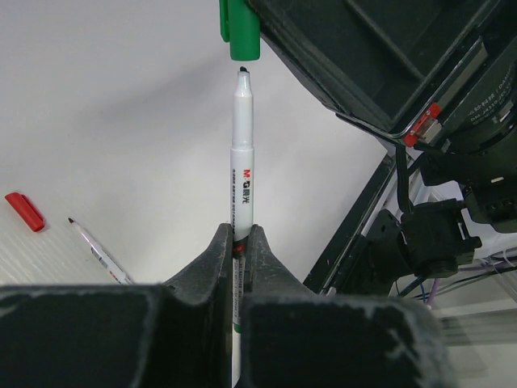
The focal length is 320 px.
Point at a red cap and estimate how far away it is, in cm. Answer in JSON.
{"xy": [24, 212], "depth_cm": 29.1}
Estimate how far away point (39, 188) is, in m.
0.313
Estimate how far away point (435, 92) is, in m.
0.125
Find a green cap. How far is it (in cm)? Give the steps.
Pixel: (240, 31)
Edge pixels: (220, 30), (259, 30)
Apparent size = 259 - 220 = 39 px
Real size ≈ 1.4 cm
Depth = focal length · real size / apparent size = 320 · 1.4 / 39 = 11.5 cm
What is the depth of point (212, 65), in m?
0.509
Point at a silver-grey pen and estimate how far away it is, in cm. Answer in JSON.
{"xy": [242, 162], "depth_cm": 12.4}
